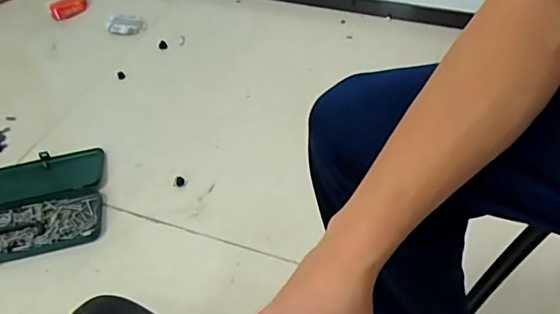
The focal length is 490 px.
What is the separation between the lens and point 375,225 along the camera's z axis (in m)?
0.329

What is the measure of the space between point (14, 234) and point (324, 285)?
791mm

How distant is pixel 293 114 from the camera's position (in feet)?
3.719

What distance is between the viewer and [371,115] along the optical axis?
16.44 inches

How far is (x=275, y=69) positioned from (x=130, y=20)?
410 millimetres

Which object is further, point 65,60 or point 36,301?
point 65,60

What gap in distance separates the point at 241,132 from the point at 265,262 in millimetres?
344

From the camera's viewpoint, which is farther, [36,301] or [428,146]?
[36,301]

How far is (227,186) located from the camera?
39.97 inches

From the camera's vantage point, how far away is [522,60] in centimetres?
30.2

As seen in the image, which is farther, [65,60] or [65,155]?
[65,60]

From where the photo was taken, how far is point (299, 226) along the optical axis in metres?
0.927

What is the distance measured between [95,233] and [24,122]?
0.372 m

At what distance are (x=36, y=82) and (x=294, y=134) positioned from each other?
0.620m

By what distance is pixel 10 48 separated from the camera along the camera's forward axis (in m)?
1.263

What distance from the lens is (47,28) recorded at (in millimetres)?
1322

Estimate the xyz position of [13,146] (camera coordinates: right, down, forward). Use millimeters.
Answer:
(-571, -24, 1095)

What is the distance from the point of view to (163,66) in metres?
1.249

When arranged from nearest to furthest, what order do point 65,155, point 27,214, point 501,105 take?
1. point 501,105
2. point 27,214
3. point 65,155

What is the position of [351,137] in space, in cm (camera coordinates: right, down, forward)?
(6.2, -1.7, 42.2)

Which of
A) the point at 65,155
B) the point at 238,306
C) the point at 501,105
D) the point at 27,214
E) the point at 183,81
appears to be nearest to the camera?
the point at 501,105

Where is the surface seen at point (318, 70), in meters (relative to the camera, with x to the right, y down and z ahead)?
(0.101, -0.224, 1.263)

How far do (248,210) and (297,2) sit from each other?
648mm
